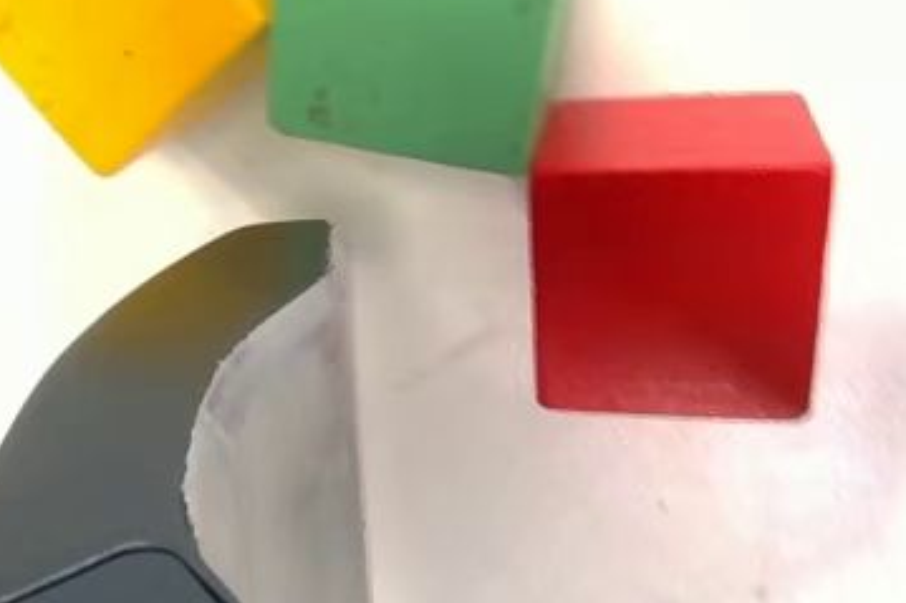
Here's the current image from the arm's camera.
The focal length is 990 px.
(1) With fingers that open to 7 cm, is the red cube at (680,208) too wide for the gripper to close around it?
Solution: Nope.
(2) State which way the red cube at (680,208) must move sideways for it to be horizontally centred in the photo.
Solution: Left.
